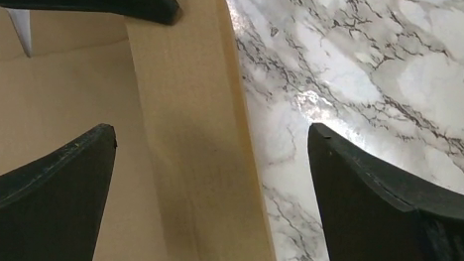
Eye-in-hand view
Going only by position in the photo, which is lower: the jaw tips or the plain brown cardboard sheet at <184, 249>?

The plain brown cardboard sheet at <184, 249>

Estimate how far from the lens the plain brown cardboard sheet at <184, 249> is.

179 millimetres

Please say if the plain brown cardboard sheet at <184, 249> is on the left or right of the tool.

Left

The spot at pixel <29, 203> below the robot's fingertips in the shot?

Yes

